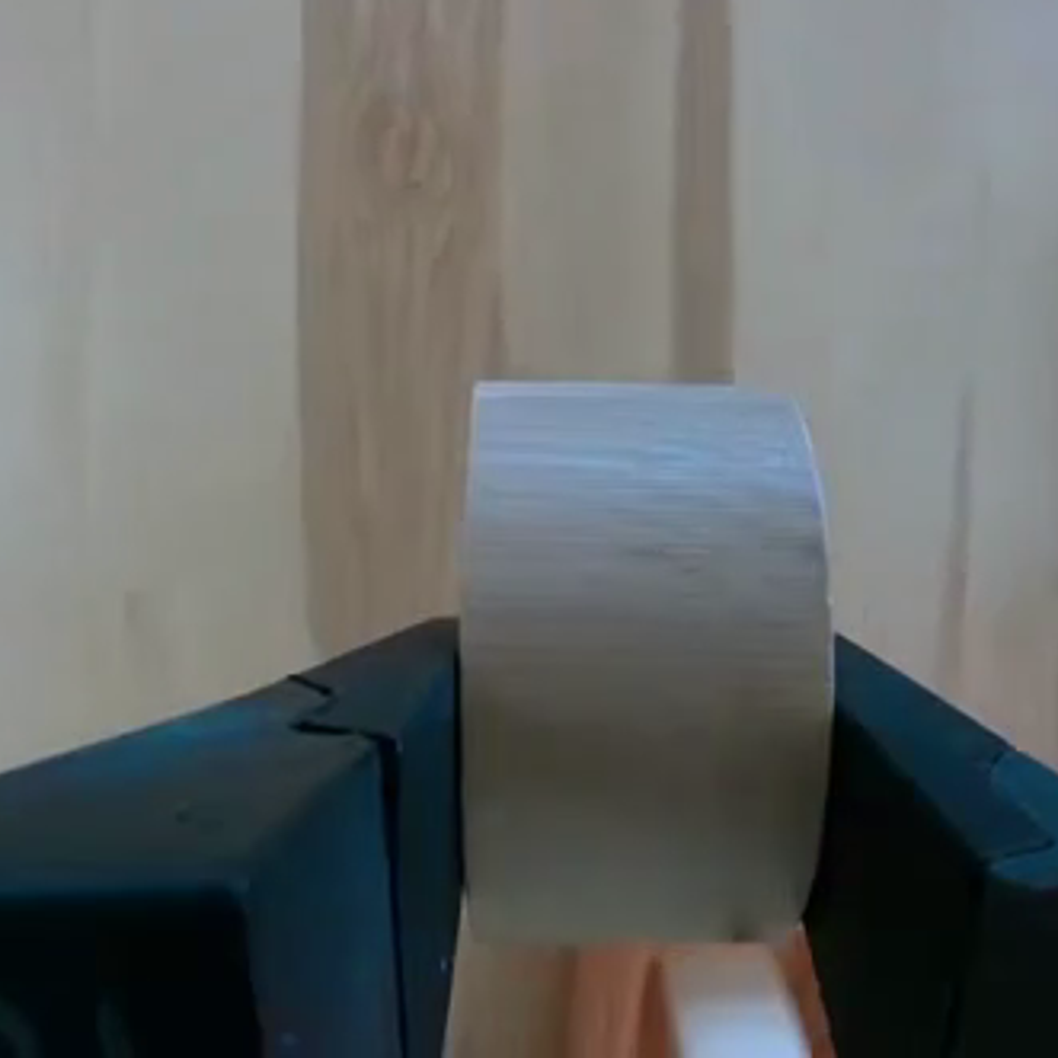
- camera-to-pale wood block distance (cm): 8.4
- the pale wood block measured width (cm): 3.0
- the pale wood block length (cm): 5.0
